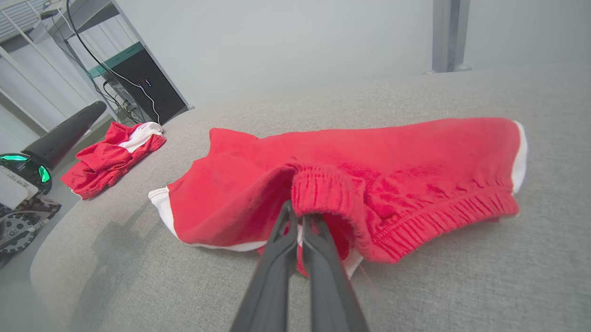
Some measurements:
Point (525, 22) is at a depth of 45.4 cm.
From where the picture was taken, point (206, 79) is about 92.2 cm away.
In this image, the depth of point (475, 54) is roughly 53.2 cm.
Point (462, 22) sits 50.6 cm from the camera.
In the comparison between point (131, 167) and point (252, 217), the closer to the camera is point (252, 217).
In camera coordinates, point (216, 230) has a depth of 18.2 cm.
